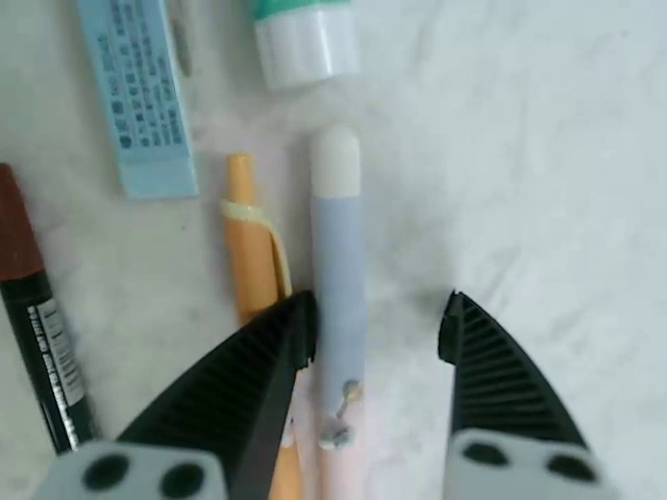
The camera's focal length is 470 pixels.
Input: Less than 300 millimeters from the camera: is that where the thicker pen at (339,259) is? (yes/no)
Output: yes
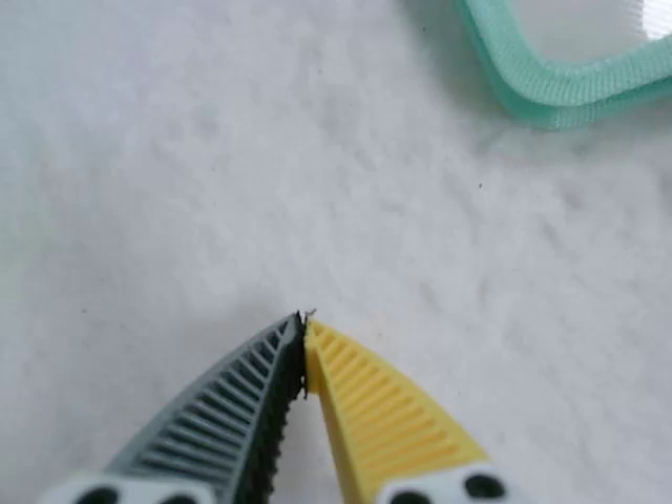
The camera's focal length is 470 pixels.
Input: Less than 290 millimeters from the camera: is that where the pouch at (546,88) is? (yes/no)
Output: yes
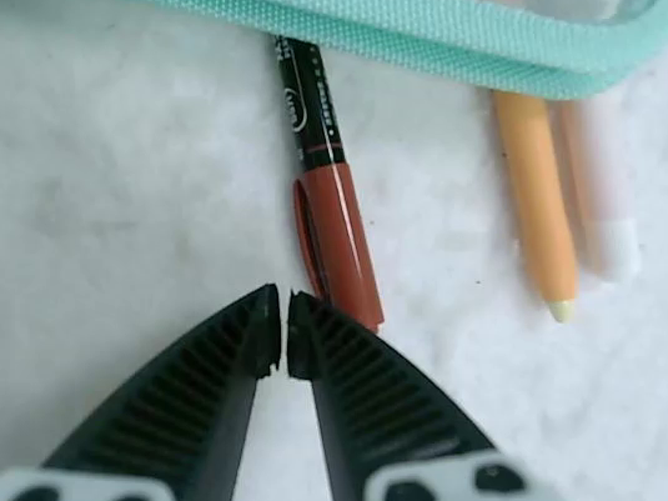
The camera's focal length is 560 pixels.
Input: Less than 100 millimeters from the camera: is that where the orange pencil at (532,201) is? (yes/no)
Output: no
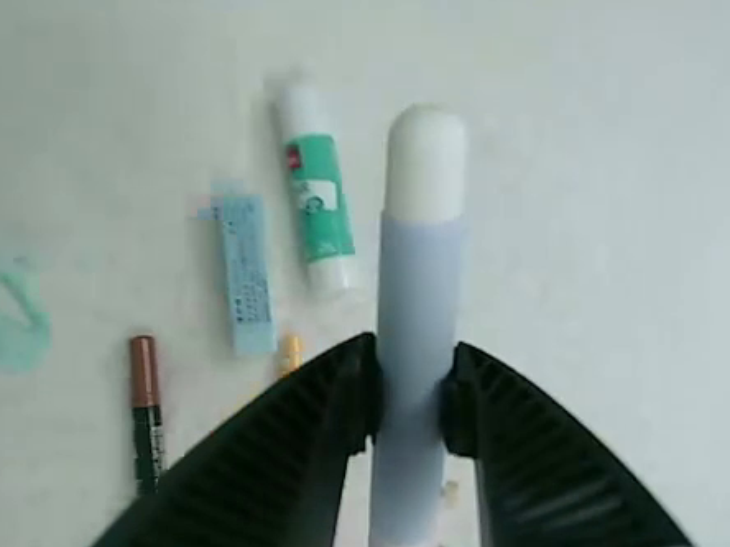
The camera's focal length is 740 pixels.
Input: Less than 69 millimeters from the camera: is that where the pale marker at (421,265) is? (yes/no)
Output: no
